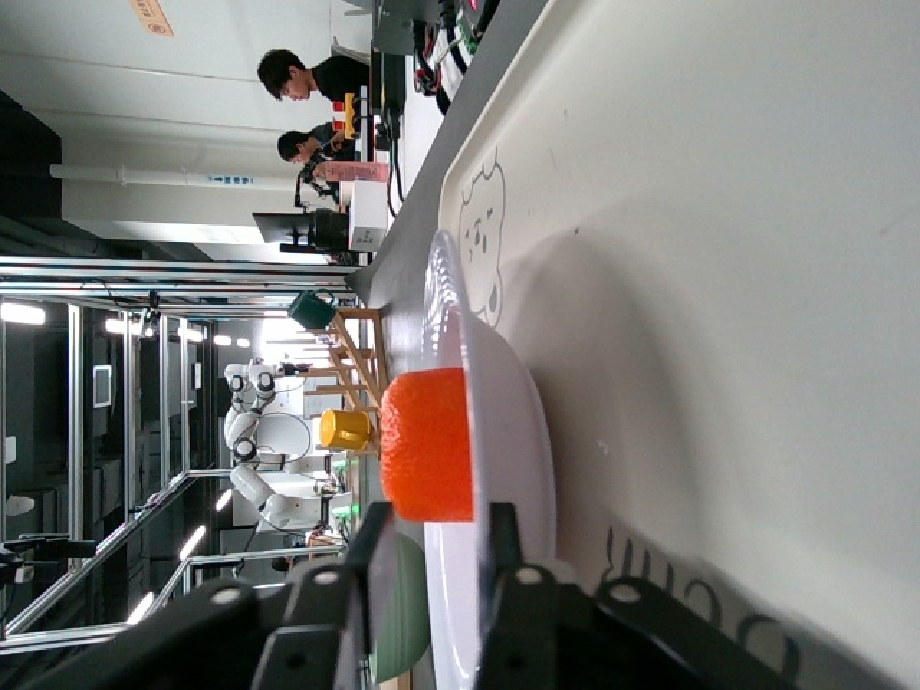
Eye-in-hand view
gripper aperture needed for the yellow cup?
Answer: 90 millimeters.
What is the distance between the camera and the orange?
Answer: 200 millimeters.
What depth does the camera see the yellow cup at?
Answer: 958 millimeters.
